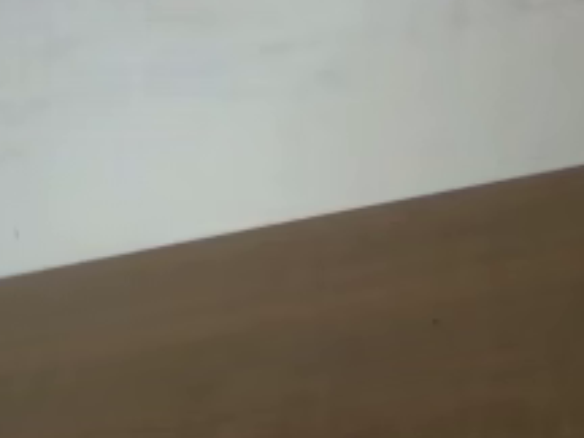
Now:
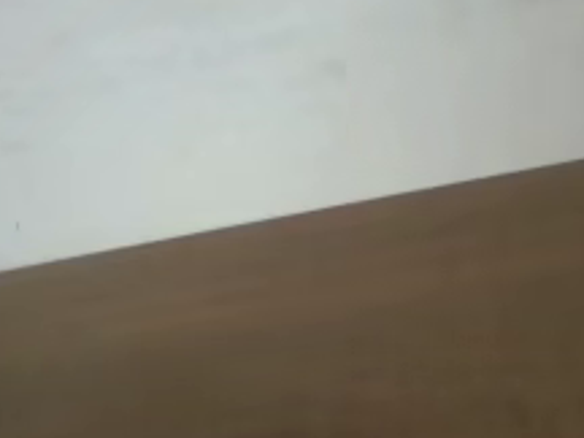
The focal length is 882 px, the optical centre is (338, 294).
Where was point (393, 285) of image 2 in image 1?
[391, 291]
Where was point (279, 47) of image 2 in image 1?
[277, 54]
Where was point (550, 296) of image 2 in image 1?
[547, 302]
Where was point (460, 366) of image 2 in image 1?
[459, 372]
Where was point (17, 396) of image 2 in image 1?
[15, 403]
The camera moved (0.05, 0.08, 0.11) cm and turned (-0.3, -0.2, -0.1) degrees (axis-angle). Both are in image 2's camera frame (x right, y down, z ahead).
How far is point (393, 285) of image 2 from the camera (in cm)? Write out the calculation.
Same point in image 1: (391, 291)
Lens distortion: small
Without the rotation = (391, 291) rotated by (0.3, 0.2, 0.1) degrees = (394, 286)
Parallax in x = 394 − 393 = 1 px, too small to triangulate
Depth by eye ≈ 51.9 cm
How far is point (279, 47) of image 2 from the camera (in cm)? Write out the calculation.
Same point in image 1: (277, 54)
Lens distortion: small
Without the rotation = (277, 54) rotated by (0.3, 0.2, 0.1) degrees = (280, 49)
Parallax in y = 49 − 47 = 2 px, too small to triangulate
Depth by eye ≈ 58.4 cm
